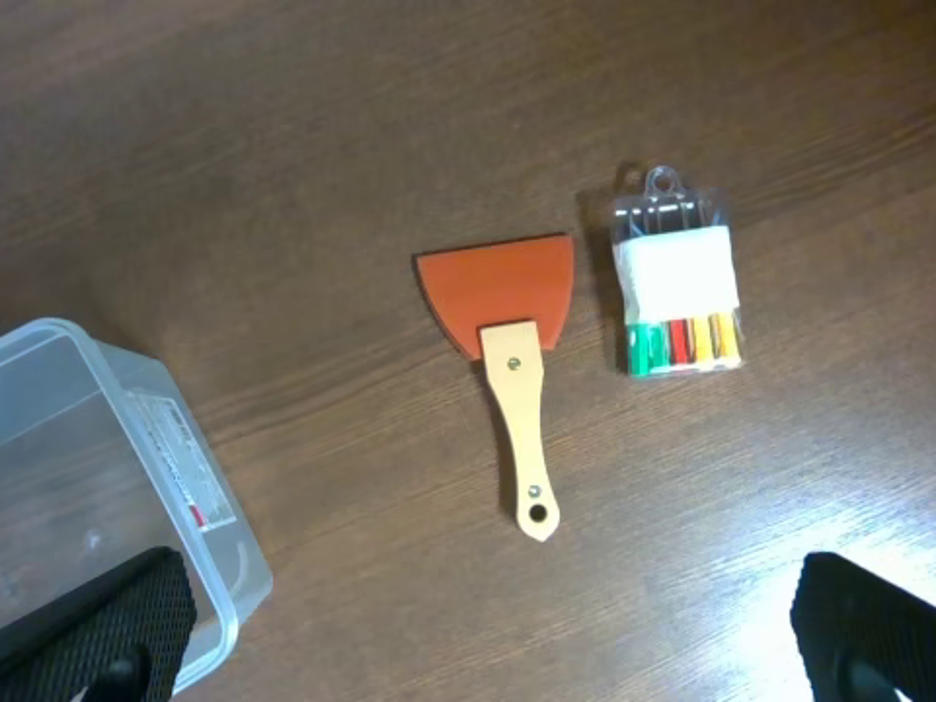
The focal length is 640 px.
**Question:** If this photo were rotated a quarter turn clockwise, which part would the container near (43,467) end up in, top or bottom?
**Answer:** Top

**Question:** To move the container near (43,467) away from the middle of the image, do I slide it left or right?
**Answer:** Left

